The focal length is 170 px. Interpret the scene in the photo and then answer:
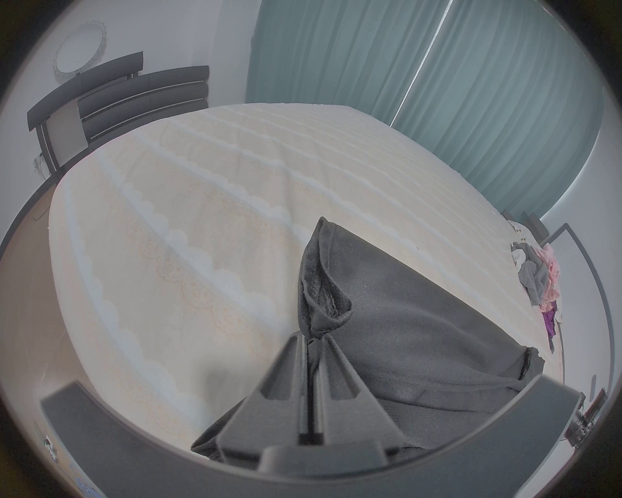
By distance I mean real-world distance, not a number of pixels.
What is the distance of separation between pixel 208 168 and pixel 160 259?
126 millimetres

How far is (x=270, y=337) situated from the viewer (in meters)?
0.095

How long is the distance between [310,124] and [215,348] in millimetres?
483

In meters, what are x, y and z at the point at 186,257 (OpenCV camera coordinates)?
(-0.091, 0.006, 0.107)

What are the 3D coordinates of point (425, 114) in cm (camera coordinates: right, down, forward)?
(87.8, -102.5, 90.0)

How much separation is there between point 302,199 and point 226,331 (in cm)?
14.3

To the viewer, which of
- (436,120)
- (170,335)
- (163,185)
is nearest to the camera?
(170,335)

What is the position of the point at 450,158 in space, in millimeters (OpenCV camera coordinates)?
(1132, -738, 1001)

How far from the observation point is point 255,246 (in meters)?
0.129

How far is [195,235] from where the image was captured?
4.66 inches

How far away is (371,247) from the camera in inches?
6.23

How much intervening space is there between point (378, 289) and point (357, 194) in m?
0.137

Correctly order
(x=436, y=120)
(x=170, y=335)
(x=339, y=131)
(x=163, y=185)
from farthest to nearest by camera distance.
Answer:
(x=436, y=120) → (x=339, y=131) → (x=163, y=185) → (x=170, y=335)

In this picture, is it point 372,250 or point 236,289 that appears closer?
point 236,289

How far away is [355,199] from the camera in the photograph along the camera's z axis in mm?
210

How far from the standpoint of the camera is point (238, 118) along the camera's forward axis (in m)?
0.294

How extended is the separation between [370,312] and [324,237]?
0.237ft

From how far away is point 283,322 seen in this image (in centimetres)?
10.3

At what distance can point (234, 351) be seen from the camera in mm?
84

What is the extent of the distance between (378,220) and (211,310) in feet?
0.638

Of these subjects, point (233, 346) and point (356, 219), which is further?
point (356, 219)

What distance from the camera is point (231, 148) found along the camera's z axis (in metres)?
0.208
